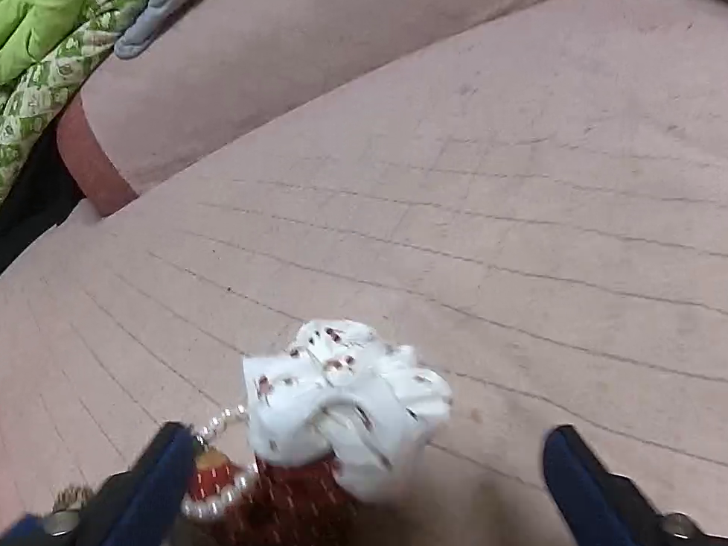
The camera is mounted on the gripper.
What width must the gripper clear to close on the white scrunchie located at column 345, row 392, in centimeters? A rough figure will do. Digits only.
5
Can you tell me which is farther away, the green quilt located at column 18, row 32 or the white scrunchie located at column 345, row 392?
green quilt
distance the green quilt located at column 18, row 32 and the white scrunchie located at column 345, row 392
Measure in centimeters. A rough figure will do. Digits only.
70
